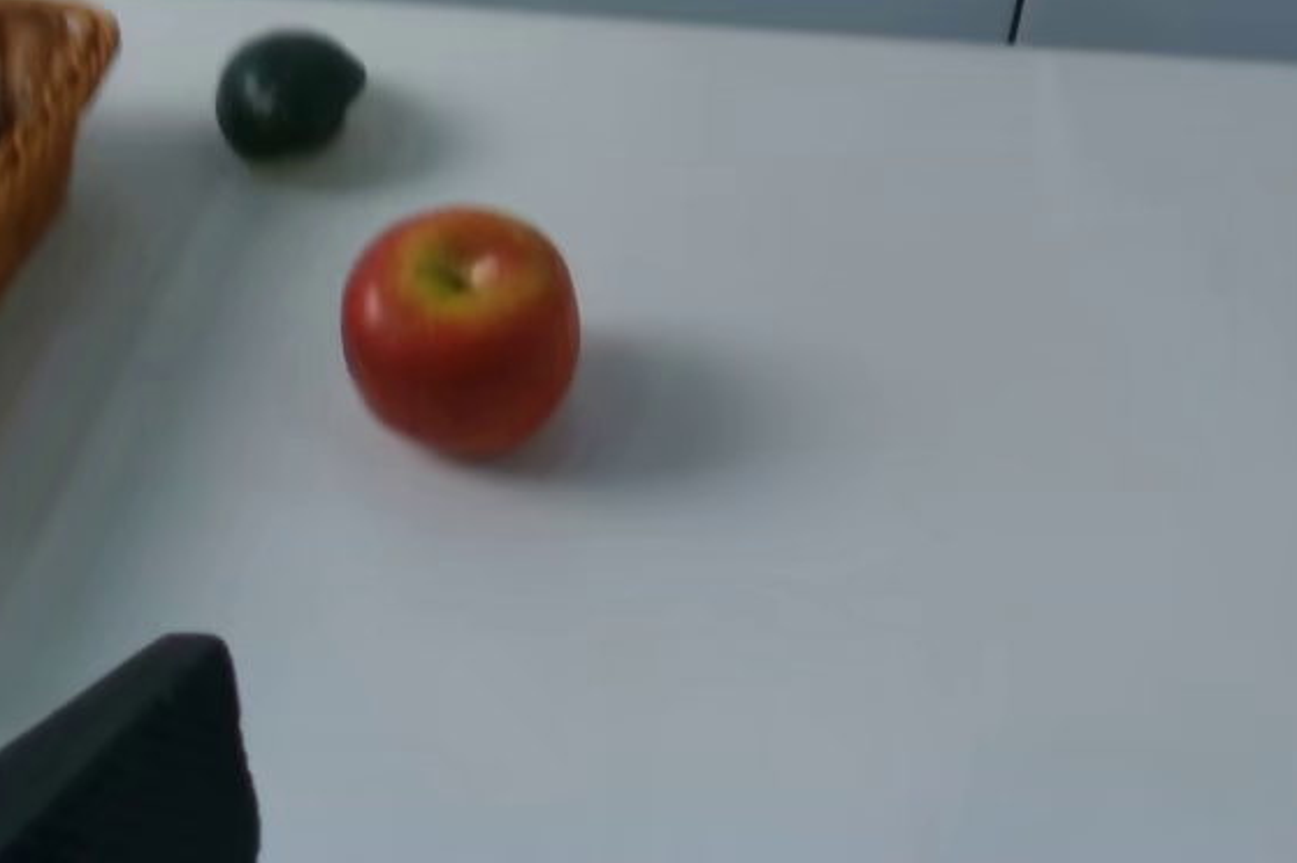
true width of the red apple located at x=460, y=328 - 7.5 centimeters.
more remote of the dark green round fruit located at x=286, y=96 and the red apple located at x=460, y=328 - The dark green round fruit.
